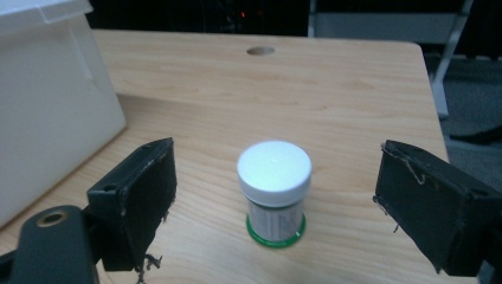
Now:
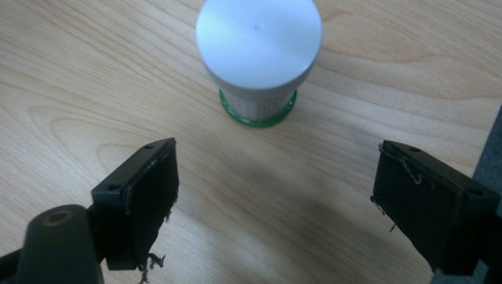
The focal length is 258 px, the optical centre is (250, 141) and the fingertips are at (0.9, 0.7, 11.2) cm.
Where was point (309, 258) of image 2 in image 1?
out of view
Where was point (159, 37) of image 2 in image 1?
[198, 195]
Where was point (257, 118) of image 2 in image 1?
[279, 236]
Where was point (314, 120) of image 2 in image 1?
[324, 237]
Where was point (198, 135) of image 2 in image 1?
[230, 260]
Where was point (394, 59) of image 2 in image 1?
[367, 189]
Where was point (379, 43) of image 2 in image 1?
[353, 181]
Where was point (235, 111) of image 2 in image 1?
[261, 238]
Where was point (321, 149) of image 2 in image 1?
[336, 259]
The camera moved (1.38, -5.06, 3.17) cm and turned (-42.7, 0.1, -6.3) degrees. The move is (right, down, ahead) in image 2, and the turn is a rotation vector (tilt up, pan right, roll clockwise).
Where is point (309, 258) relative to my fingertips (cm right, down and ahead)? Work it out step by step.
Match in image 1: out of view, so can't triangulate
Depth by eye ~ 11.9 cm
Right of the camera = (x - centre x) * depth / focal length = (309 - 250) * 11.9 / 258 = 2.7 cm
Down from the camera = (y - centre y) * depth / focal length = (258 - 141) * 11.9 / 258 = 5.4 cm
From the fingertips = (right, down, depth) - fingertips = (2.7, 5.4, 11.9) - (0.9, 0.7, 11.2) = (1.8, 4.7, 0.7) cm
Between the fingers? no
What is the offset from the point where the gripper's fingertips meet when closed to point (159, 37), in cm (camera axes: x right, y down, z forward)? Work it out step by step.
Match in image 1: (198, 195)
Lens distortion: small
Without the rotation = (198, 195) rotated by (42.7, -0.1, 6.3) degrees = (195, -21)
Shift in y = -21 - 37 = -58 px
Pixels from centre = -21 - 141 = -162 px
Depth = (focal length * move down - pixels from centre * move ahead) / shift = (258 * (-5.06) - (-162) * 3.17) / (-58) = (-1305.48 - (-513.54)) / (-58) = -791.94 / (-58) = 13.7 cm
Right of the camera = (x - centre x) * depth / focal length = (159 - 250) * 13.7 / 258 = -4.8 cm
Down from the camera = (y - centre y) * depth / focal length = (37 - 141) * 13.7 / 258 = -5.5 cm
From the fingertips = (right, down, depth) - fingertips = (-4.8, -5.5, 13.7) - (0.9, 0.7, 11.2) = (-5.7, -6.2, 2.5) cm
Between the fingers? no
